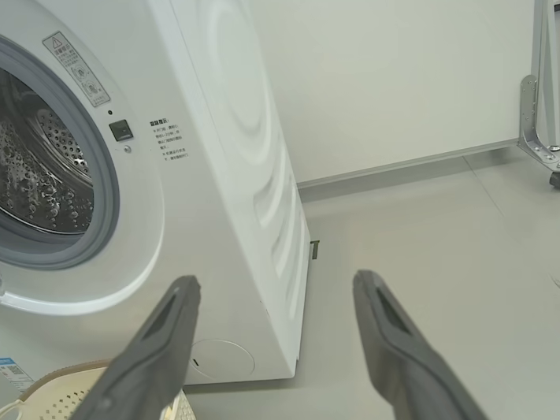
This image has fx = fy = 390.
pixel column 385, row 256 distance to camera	880 millimeters
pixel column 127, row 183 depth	485 millimeters
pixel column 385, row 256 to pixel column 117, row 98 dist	650 millimeters
